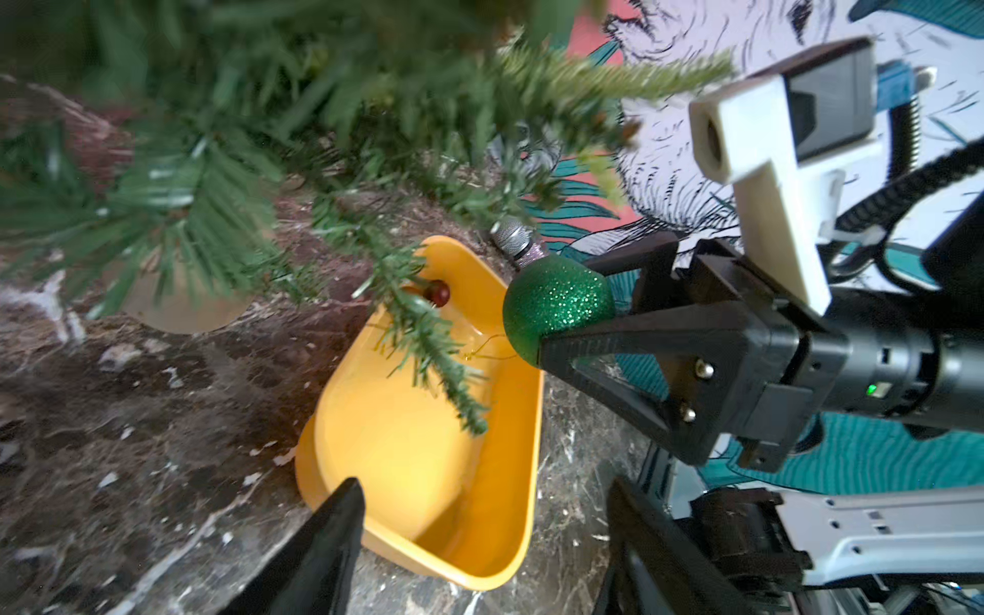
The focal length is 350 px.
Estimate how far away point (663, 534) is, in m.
0.068
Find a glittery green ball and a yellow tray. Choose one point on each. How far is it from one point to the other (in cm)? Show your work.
Glittery green ball: pixel (558, 298), depth ~ 14.5 cm
Yellow tray: pixel (449, 485), depth ~ 28.2 cm
Offset in the image plane ~ 15.6 cm
Depth offset = 28.2 - 14.5 = 13.7 cm
Total distance = sqrt(offset in the image plane**2 + depth offset**2) = sqrt(15.6**2 + 13.7**2) = 20.8 cm
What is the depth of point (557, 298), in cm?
14.5
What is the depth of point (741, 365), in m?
0.114
